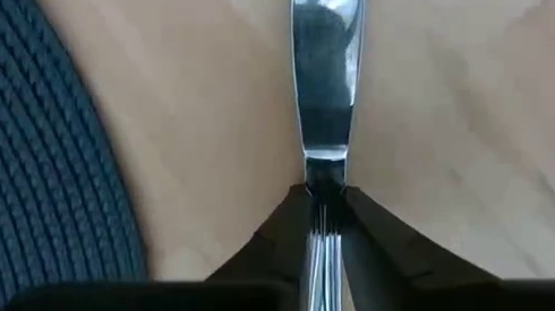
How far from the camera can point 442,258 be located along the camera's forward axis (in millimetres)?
63

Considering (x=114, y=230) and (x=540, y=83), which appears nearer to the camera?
(x=540, y=83)

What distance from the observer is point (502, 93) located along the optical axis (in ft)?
0.253

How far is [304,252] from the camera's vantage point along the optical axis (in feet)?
0.224

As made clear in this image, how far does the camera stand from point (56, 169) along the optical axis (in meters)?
0.093

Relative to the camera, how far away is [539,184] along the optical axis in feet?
0.274

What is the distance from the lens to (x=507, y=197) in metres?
0.085

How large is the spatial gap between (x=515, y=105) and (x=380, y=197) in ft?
0.119

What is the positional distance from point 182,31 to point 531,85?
0.076 meters

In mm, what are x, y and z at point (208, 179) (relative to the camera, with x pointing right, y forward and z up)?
(-16, 89, -6)

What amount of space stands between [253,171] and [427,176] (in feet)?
0.135

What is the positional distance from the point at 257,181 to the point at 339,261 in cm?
3.2

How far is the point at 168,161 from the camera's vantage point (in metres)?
0.088

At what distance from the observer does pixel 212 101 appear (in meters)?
0.082

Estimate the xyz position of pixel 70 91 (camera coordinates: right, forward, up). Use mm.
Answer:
(-48, 85, 15)

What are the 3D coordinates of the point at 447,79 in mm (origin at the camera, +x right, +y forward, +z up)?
(37, 77, 16)

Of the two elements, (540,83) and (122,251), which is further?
(122,251)

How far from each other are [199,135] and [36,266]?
0.060m

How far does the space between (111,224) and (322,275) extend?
0.187 feet

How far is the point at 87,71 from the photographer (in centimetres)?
8.3
